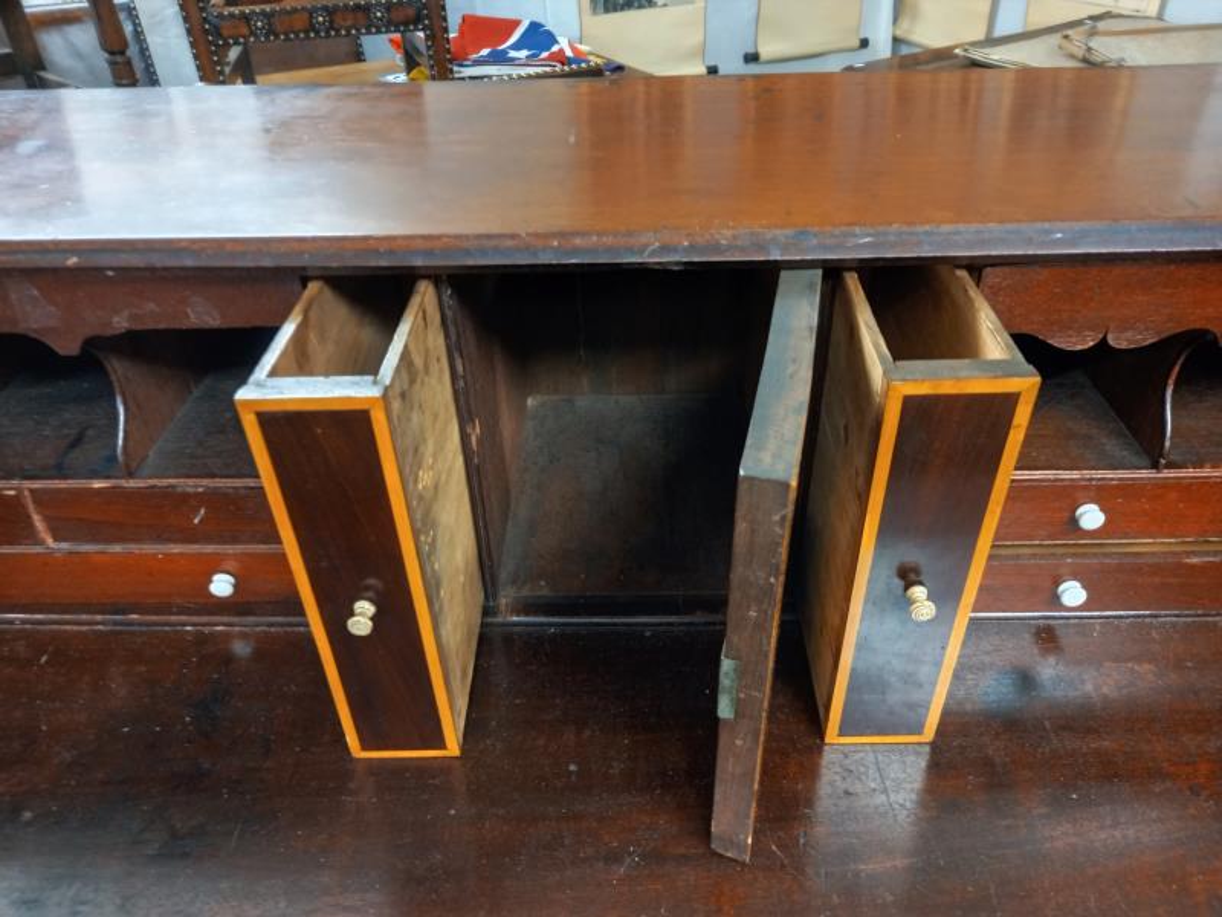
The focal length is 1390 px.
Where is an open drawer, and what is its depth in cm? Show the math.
Pixel: (906, 495)
Endpoints: (869, 738), (938, 266)
Span in pixels = √((938 − 869)² + (738 − 266)²) = 477 px
Actual span ≈ 26.3 cm
Distance from the camera = focal length × actual span / span in pixels = 1390 × 26.3 / 477 = 76.6 cm
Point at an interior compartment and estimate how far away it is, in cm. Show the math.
Pixel: (607, 430)
Endpoints: (591, 613), (622, 271)
Span in pixels = √((622 − 591)² + (613 − 271)²) = 343 px
Actual span ≈ 25.6 cm
Distance from the camera = focal length × actual span / span in pixels = 1390 × 25.6 / 343 = 103.7 cm
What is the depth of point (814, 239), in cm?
73.2
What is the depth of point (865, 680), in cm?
80.9
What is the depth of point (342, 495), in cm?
73.1
